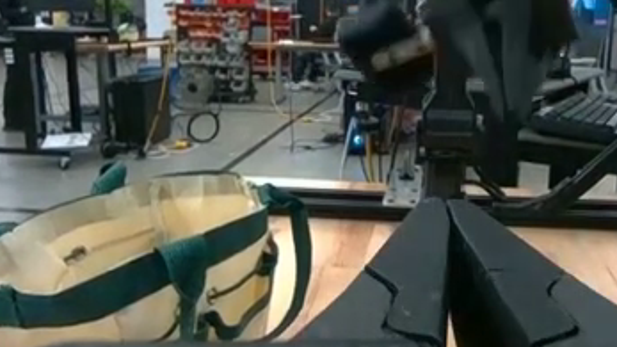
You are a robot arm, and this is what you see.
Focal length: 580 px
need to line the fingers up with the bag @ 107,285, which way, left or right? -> Left.
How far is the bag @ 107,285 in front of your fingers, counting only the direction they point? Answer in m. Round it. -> About 0.13 m.
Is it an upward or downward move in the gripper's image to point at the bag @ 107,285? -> Down.
